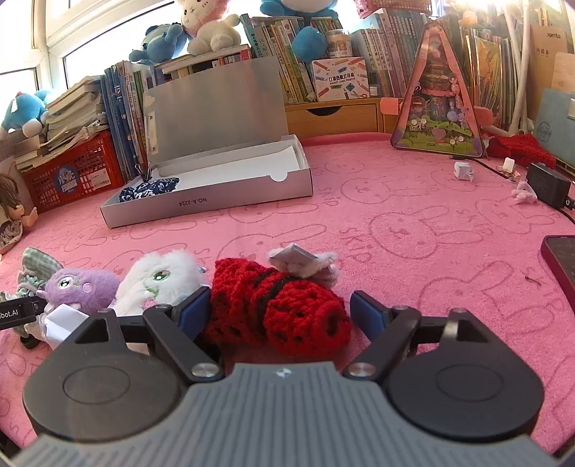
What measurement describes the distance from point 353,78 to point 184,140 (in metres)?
0.39

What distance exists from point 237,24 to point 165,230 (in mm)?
521

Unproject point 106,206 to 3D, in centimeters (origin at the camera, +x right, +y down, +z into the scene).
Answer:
(-24.8, -3.0, 31.4)

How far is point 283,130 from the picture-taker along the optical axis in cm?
50.4

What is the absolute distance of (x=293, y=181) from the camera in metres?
0.31

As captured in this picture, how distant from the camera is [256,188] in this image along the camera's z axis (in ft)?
1.01

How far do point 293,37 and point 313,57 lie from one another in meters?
0.08

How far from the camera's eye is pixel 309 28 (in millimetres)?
449

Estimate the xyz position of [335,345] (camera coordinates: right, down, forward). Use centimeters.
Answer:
(2.3, 5.2, 11.1)

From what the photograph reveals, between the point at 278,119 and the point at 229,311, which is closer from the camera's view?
the point at 229,311

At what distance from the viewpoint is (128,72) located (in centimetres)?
45.7

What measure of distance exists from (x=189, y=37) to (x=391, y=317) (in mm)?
771

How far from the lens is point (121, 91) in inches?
18.39

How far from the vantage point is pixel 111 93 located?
0.46 metres

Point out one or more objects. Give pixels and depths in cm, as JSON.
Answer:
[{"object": "red knit", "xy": [273, 305], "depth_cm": 11.2}, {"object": "box", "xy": [212, 205], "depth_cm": 31.8}]

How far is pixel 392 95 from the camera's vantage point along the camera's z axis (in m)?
0.52

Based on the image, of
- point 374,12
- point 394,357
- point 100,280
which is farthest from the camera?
point 374,12

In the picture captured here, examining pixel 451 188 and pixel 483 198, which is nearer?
pixel 483 198
